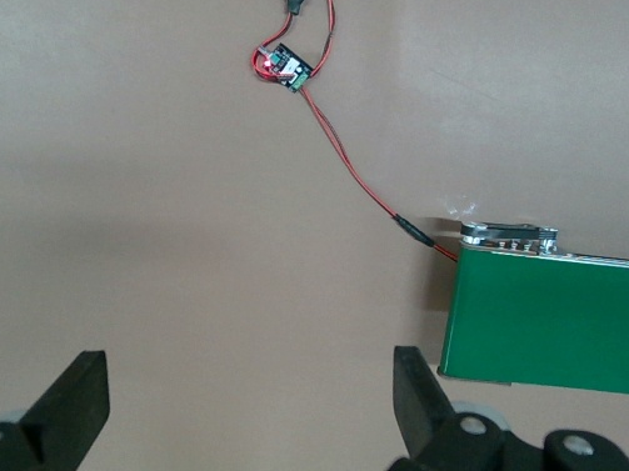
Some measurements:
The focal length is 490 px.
(1) What's the depth of the small circuit board at [288, 69] in this frame (m)? A rough figure will do.
Solution: 0.55 m
(2) Along the gripper frame's vertical axis, how far is the small circuit board at [288, 69] from where the gripper points (m)? A rough figure will do.
Solution: Up 0.15 m
(3) In image terms, is the small circuit board at [288, 69] left of the end effector?
Solution: No
